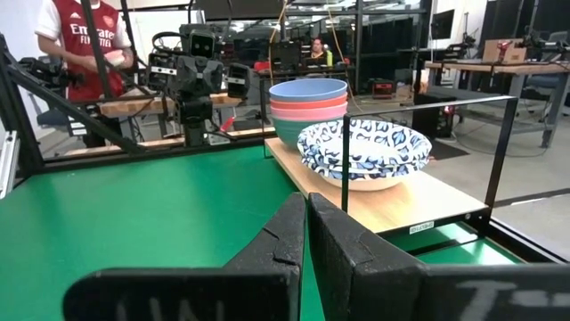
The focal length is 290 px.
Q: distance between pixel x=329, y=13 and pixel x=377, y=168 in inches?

189.9 inches

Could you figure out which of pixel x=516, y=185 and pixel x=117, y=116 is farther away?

pixel x=516, y=185

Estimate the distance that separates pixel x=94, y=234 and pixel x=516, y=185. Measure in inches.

103.9 inches

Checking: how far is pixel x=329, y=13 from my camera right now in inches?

178.0 inches

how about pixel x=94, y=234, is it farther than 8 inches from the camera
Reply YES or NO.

YES

